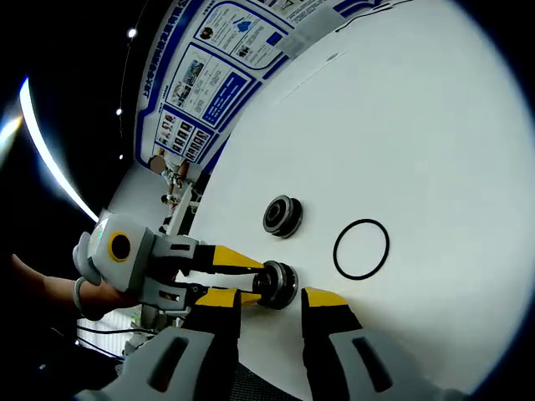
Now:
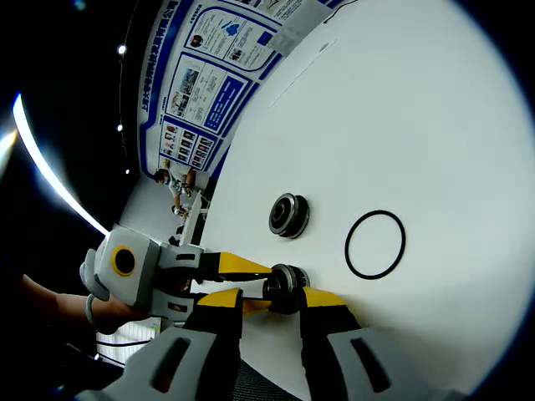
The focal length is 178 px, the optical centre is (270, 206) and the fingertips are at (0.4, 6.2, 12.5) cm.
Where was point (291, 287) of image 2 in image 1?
[281, 283]
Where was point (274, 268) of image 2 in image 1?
[266, 264]
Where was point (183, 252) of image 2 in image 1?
[178, 242]
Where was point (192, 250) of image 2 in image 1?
[187, 241]
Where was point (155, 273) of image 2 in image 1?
[149, 261]
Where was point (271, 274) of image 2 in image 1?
[262, 269]
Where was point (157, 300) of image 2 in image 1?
[149, 288]
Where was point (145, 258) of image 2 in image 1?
[140, 245]
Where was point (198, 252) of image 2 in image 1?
[193, 244]
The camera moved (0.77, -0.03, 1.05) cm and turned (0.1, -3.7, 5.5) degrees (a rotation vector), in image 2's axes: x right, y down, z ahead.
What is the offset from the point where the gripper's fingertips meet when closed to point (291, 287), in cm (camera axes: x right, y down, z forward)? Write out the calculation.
In image 1: (281, 283)
Lens distortion: small
Without the rotation = (281, 283) rotated by (-0.1, 3.7, -5.5) degrees = (300, 282)
Shift in x = 300 - 291 = 9 px, too small to triangulate
Depth ≈ 11.9 cm
Right of the camera ≈ 1.5 cm
Down from the camera ≈ 5.9 cm
From the fingertips = (right, down, depth) - fingertips = (1.5, 5.9, 11.9) - (0.4, 6.2, 12.5) = (1.1, -0.3, -0.6) cm
Between the fingers? yes
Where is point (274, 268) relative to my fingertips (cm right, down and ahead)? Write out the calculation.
In image 1: (266, 264)
Lens distortion: small
Without the rotation = (266, 264) rotated by (-0.1, 3.7, -5.5) degrees = (283, 264)
Shift in x = 283 - 274 = 9 px, too small to triangulate
Depth ≈ 14.2 cm
Right of the camera ≈ 0.3 cm
Down from the camera ≈ 5.2 cm
From the fingertips = (right, down, depth) - fingertips = (0.3, 5.2, 14.2) - (0.4, 6.2, 12.5) = (-0.1, -1.0, 1.7) cm
Between the fingers? no
